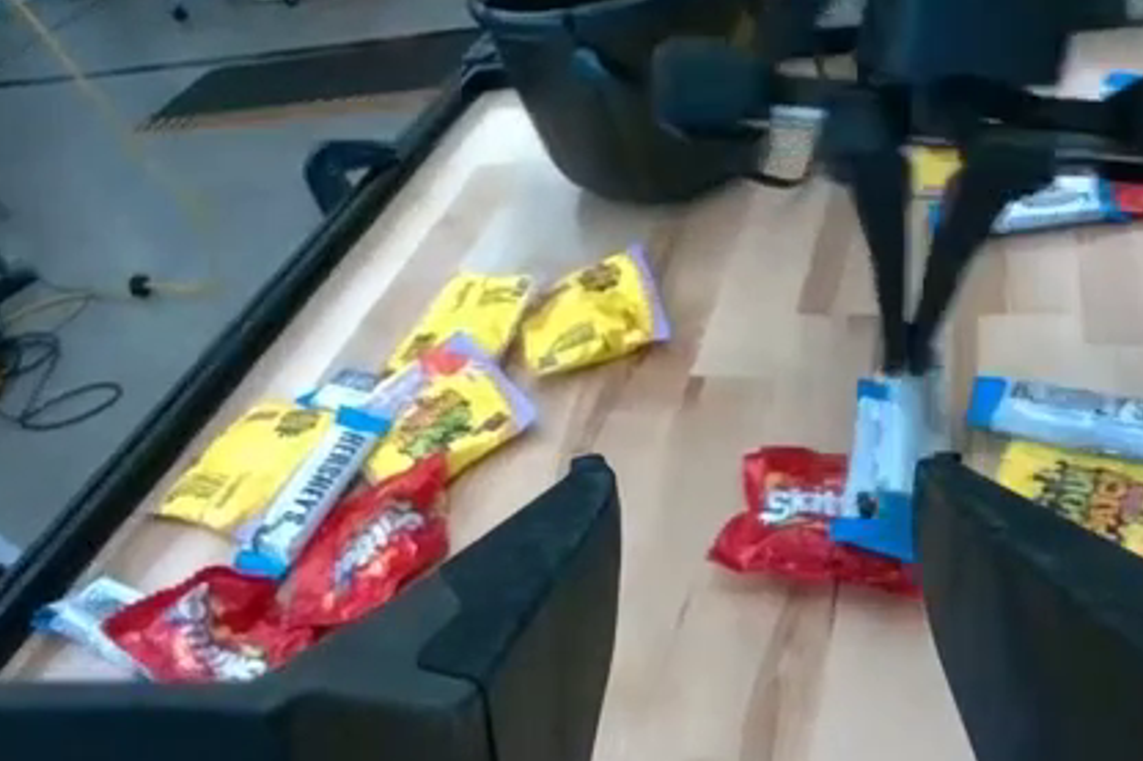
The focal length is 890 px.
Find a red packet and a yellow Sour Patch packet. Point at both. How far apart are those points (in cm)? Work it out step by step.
Red packet: pixel (380, 542), depth ≈ 37.3 cm
Yellow Sour Patch packet: pixel (600, 320), depth ≈ 45.0 cm
Offset in the image plane ≈ 12.7 cm
Depth offset = 45.0 - 37.3 = 7.7 cm
Total distance = √(offset in the image plane² + depth offset²) = √(12.7² + 7.7²) = 14.9 cm
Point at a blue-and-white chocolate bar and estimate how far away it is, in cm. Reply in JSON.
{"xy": [1141, 429], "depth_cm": 33.4}
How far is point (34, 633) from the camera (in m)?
0.402
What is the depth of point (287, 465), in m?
0.434
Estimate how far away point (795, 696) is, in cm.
30.0
